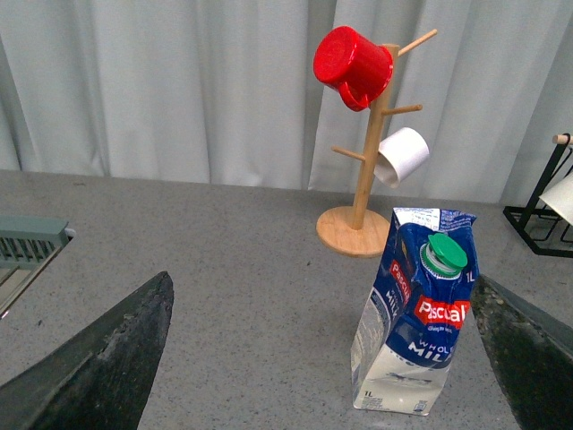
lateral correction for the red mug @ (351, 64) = right
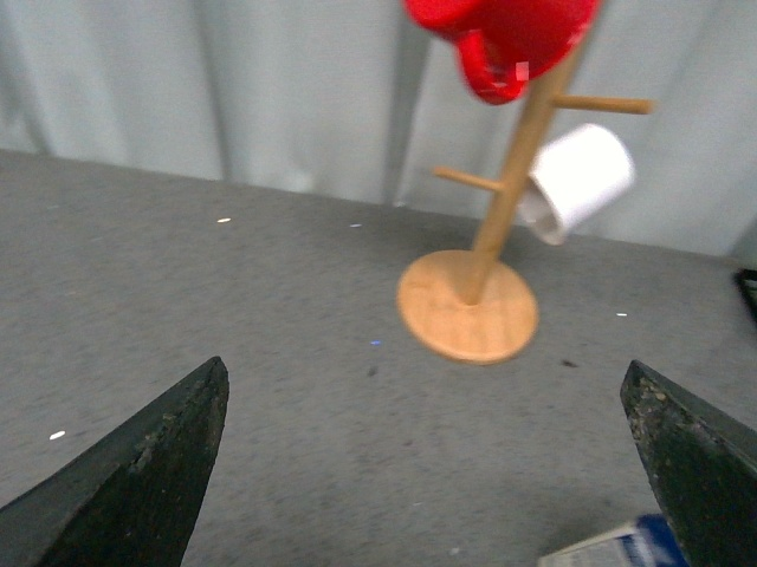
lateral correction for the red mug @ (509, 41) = right
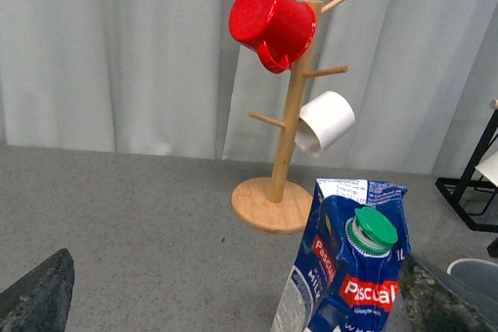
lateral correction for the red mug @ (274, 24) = right
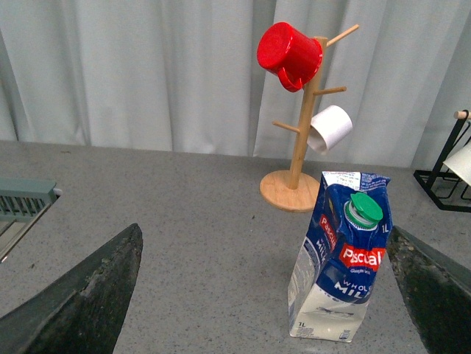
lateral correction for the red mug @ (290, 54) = right
